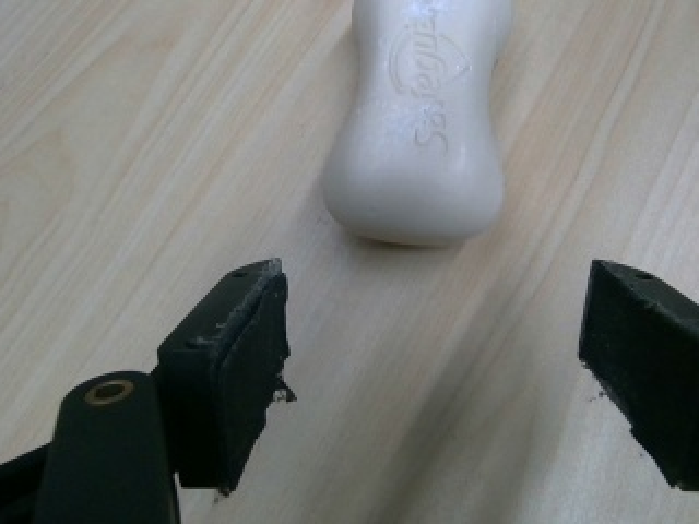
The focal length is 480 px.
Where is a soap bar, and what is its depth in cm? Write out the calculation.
Position in the image: (422, 121)
Edges: (344, 118), (490, 124)
Apparent span = √((490 − 344)² + (124 − 118)²) = 146 px
Actual span ≈ 4.1 cm
Depth = focal length × actual span ÷ apparent span = 480 × 4.1 ÷ 146 = 13.5 cm
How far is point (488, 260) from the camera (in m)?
0.15
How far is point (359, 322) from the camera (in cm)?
14.5
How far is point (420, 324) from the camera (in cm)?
14.3
